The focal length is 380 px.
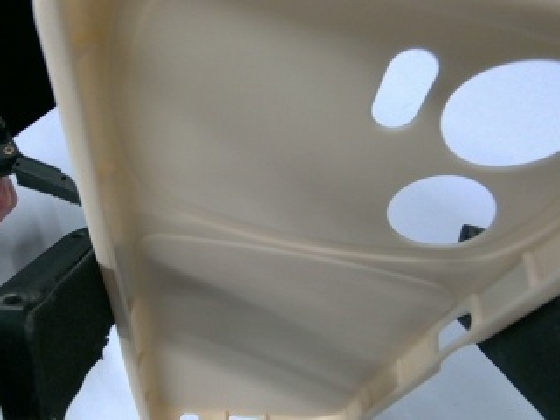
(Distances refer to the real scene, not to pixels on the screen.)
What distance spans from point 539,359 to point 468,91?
23.0cm

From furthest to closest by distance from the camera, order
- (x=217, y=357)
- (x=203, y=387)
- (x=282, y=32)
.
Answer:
(x=203, y=387) > (x=217, y=357) > (x=282, y=32)

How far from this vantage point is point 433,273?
3.17 inches

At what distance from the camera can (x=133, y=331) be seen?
0.090 m

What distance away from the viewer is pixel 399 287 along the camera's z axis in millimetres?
84

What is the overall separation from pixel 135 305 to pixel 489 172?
3.06 inches

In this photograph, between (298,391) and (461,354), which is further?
(461,354)

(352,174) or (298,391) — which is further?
(298,391)

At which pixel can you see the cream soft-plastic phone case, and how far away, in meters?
(298,217), 0.073 meters

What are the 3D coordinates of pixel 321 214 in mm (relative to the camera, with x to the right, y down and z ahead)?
(8, 1, 72)

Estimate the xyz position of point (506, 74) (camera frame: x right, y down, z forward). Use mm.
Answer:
(149, -90, 263)

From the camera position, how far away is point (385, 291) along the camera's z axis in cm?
8.5

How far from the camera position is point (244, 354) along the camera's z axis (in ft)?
0.354

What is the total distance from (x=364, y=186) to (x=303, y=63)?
24 mm

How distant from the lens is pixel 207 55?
0.178ft

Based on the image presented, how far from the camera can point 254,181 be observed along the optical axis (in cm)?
6.8

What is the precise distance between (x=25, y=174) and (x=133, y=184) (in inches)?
7.88

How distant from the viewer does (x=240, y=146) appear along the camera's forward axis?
6.4 centimetres
